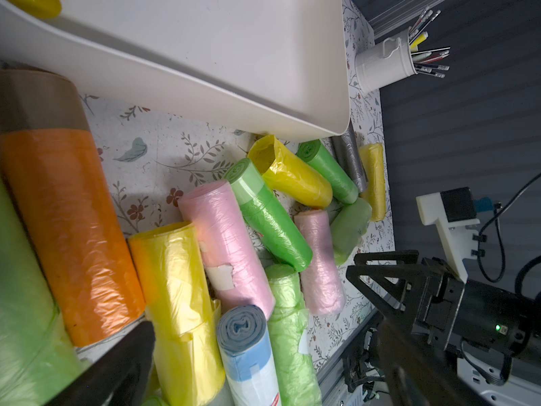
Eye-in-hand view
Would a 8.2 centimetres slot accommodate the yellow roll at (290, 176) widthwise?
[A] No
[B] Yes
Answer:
B
